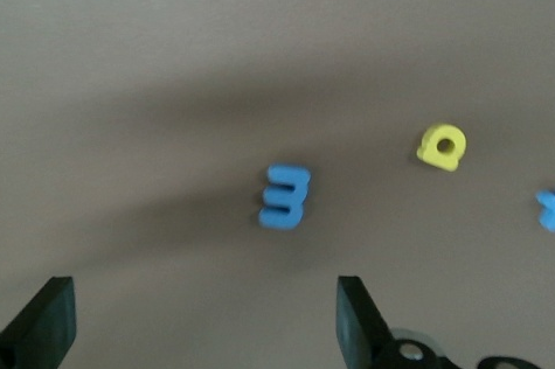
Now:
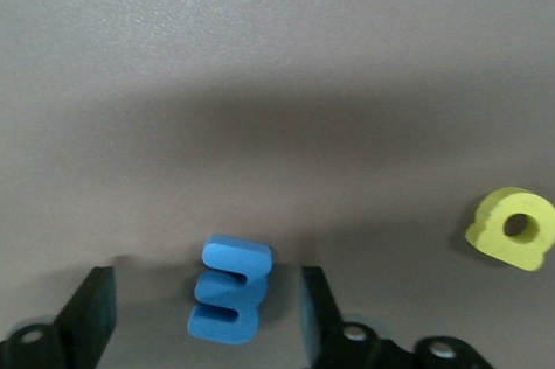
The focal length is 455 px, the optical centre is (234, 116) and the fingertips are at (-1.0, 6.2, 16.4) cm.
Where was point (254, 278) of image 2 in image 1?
[299, 187]
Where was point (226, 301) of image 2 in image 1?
[282, 203]
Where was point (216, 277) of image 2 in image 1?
[276, 188]
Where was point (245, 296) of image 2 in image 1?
[294, 198]
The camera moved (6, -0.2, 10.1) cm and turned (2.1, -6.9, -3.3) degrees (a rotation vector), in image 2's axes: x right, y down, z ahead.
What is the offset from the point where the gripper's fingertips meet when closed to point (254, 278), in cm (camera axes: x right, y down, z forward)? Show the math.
In image 1: (299, 187)
Lens distortion: small
Without the rotation = (299, 187) rotated by (-2.1, 6.9, 3.3) degrees = (352, 212)
Shift in x = 352 - 254 = 98 px
Pixels from centre = 352 - 234 = 118 px
Depth = (focal length · move right - pixels from centre · move ahead) / shift = (455 · 6 - 118 · 10.1) / 98 = (2730 - 1191.8) / 98 = 1538.2 / 98 = 15.7 cm
Right of the camera = (x - centre x) · depth / focal length = (254 - 234) · 15.7 / 455 = 0.7 cm
Down from the camera = (y - centre y) · depth / focal length = (278 - 116) · 15.7 / 455 = 5.6 cm
From the fingertips = (right, down, depth) - fingertips = (0.7, 5.6, 15.7) - (-1.0, 6.2, 16.4) = (1.7, -0.6, -0.7) cm
Between the fingers? yes
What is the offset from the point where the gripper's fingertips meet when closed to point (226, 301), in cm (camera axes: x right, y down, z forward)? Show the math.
In image 1: (282, 203)
Lens distortion: small
Without the rotation = (282, 203) rotated by (-2.1, 6.9, 3.3) degrees = (333, 227)
Shift in x = 333 - 226 = 107 px
Pixels from centre = 333 - 234 = 99 px
Depth = (focal length · move right - pixels from centre · move ahead) / shift = (455 · 6 - 99 · 10.1) / 107 = (2730 - 999.9) / 107 = 1730.1 / 107 = 16.2 cm
Right of the camera = (x - centre x) · depth / focal length = (226 - 234) · 16.2 / 455 = -0.3 cm
Down from the camera = (y - centre y) · depth / focal length = (301 - 116) · 16.2 / 455 = 6.6 cm
From the fingertips = (right, down, depth) - fingertips = (-0.3, 6.6, 16.2) - (-1.0, 6.2, 16.4) = (0.7, 0.4, -0.2) cm
Between the fingers? yes
